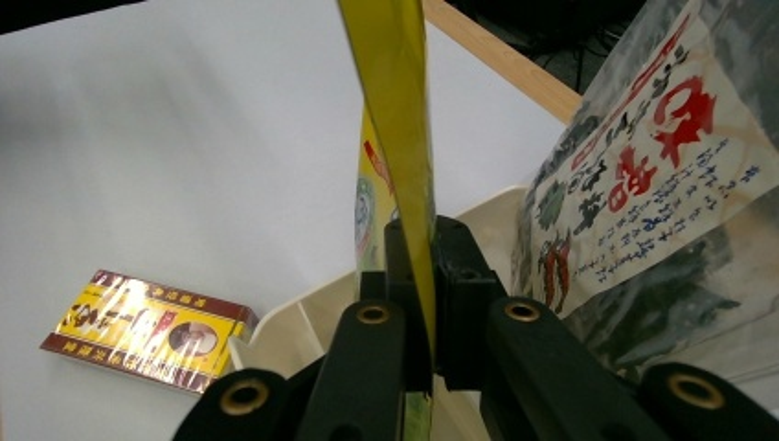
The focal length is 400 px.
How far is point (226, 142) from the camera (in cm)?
39.0
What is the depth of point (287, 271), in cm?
31.1
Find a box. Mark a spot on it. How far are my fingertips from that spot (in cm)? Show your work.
Where the fingertips would meet: pixel (420, 243), depth ≈ 11.2 cm
Box: pixel (149, 329), depth ≈ 26.0 cm
Forward = object depth − fingertip depth = 26.0 − 11.2 = 14.8 cm
Right of the fingertips ≈ -16.5 cm
Down from the fingertips ≈ 6.5 cm
Straight-line distance = √(forward² + right² + down²) = √(14.8² + (-16.5)² + 6.5²) = 23.1 cm
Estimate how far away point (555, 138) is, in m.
0.397
